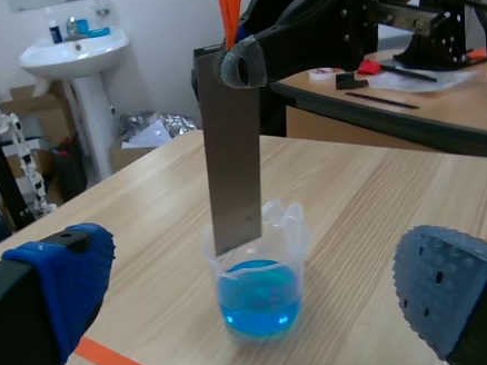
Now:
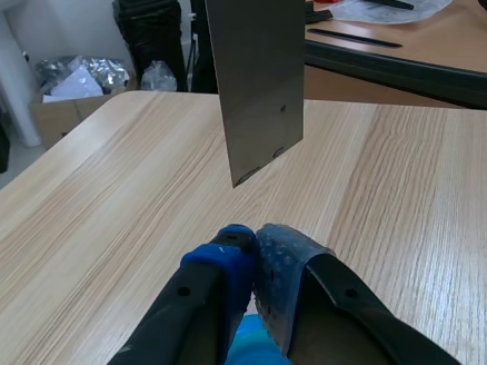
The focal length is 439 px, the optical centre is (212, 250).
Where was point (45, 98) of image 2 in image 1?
[123, 144]
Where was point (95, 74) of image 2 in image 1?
[169, 127]
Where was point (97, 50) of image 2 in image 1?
[173, 108]
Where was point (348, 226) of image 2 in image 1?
[344, 224]
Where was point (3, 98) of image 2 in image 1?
[88, 142]
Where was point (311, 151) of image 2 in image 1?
[329, 177]
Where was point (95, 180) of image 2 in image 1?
[160, 186]
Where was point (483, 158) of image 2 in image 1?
[463, 188]
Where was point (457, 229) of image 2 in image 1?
hidden
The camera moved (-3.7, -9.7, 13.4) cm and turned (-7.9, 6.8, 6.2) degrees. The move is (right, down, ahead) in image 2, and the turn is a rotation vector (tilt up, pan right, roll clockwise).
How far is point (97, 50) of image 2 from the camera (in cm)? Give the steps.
In image 1: (173, 108)
Lens distortion: small
Without the rotation = (173, 108) rotated by (7.9, -6.8, -6.2) degrees = (96, 42)
Shift in y = 42 - 50 = -8 px, too small to triangulate
Depth ~ 234.9 cm
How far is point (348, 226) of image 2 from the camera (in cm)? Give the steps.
In image 1: (344, 224)
Lens distortion: small
Without the rotation = (344, 224) rotated by (7.9, -6.8, -6.2) degrees = (284, 153)
Shift in y = 153 - 226 = -73 px
Pixels from centre = 153 - 250 = -97 px
Depth = (focal length * move down - pixels from centre * move ahead) / shift = (439 * (-9.7) - (-97) * 13.4) / (-73) = (-4258.3 - (-1299.8)) / (-73) = -2958.5 / (-73) = 40.5 cm
